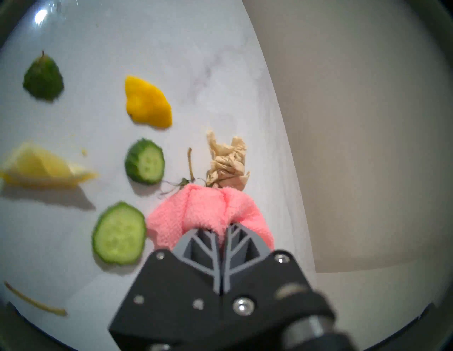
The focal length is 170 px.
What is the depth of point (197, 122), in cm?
16.5
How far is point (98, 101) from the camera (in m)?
0.085
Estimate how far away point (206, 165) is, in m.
0.165
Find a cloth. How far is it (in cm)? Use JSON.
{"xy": [197, 206], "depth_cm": 10.7}
